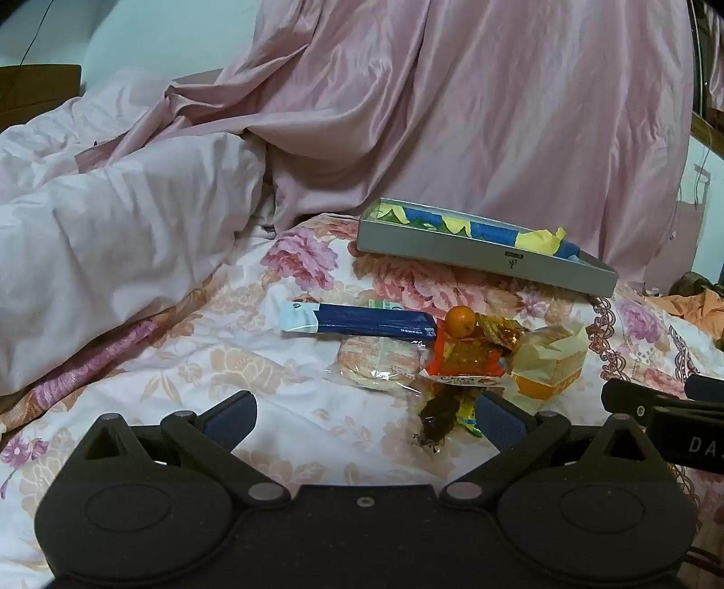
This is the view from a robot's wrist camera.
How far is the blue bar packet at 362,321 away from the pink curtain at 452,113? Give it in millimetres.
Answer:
560 mm
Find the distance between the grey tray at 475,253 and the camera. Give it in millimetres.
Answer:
364 mm
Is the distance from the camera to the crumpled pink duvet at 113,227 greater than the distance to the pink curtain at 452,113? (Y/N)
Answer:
N
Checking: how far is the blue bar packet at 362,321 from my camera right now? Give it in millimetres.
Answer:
335 mm
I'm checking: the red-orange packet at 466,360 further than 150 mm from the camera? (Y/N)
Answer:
Y
